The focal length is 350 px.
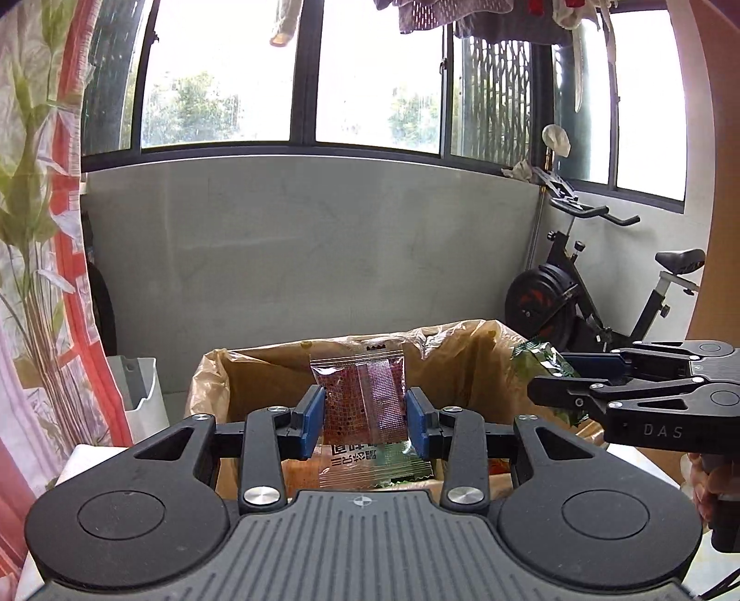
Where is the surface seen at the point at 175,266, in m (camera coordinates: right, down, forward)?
(-0.737, -0.181, 1.208)

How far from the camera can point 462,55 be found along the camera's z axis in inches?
59.49

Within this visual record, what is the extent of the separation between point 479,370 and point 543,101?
2197mm

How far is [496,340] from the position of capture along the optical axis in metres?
0.352

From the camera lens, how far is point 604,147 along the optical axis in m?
1.426

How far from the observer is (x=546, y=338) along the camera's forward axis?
1.552 meters

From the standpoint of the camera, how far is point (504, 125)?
5.841 feet

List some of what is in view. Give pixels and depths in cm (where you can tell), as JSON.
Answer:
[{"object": "open lined box", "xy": [240, 370], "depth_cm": 30.0}, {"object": "clear red packet", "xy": [363, 397]}]

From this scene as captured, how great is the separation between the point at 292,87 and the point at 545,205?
1483 mm

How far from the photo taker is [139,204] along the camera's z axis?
107.0cm

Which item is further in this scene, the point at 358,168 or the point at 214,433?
the point at 358,168

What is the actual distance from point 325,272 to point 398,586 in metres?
1.456

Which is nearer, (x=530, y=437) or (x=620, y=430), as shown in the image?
(x=530, y=437)

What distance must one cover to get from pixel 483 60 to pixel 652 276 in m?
1.544

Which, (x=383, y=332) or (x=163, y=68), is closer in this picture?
(x=163, y=68)

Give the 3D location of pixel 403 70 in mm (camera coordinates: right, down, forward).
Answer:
(196, -1201, 1400)

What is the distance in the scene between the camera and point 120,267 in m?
1.113

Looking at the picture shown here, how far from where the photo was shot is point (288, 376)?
319mm
